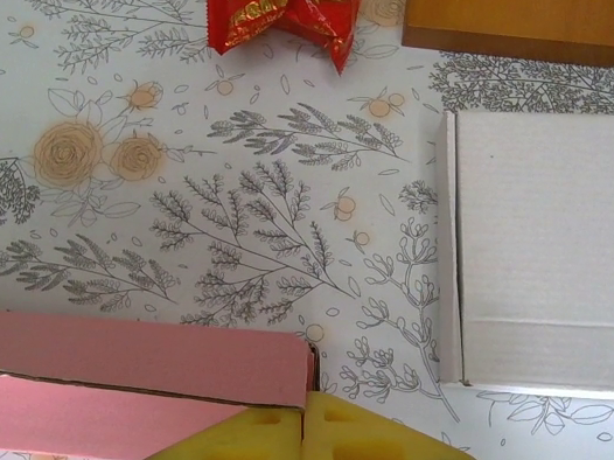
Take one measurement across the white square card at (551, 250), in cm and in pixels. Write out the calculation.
Real span ≈ 12.8 cm
Edge pixels: (551, 115), (551, 390)
Span in the image = 390 - 115 = 275 px
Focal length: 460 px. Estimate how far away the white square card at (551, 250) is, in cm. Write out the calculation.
Distance from the camera = focal length × real span / span in the image = 460 × 12.8 / 275 = 21.4 cm
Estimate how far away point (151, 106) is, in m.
0.26
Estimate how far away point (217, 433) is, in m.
0.07
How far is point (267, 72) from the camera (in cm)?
26.6
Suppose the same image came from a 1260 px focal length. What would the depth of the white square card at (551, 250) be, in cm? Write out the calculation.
Distance from the camera = focal length × real span / span in the image = 1260 × 12.8 / 275 = 58.6 cm
